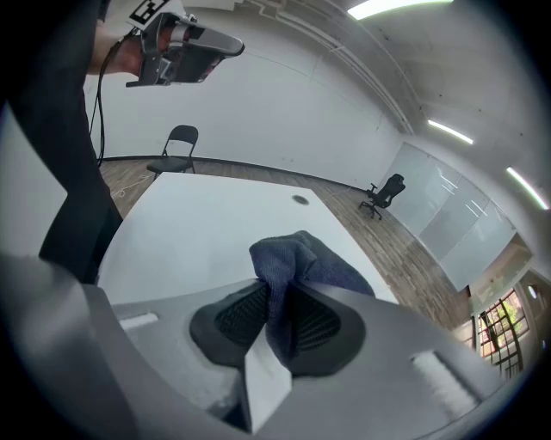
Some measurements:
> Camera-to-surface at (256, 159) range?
about 2.47 meters
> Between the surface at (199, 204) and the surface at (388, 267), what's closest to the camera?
the surface at (199, 204)
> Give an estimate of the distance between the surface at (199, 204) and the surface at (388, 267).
about 2.11 meters
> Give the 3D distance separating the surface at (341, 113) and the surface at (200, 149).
about 2.97 meters
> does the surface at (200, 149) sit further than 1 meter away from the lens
yes
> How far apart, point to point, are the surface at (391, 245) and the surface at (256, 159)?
about 3.03 meters
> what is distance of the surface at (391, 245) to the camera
about 1.84 meters
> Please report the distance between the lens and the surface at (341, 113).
about 2.16 meters
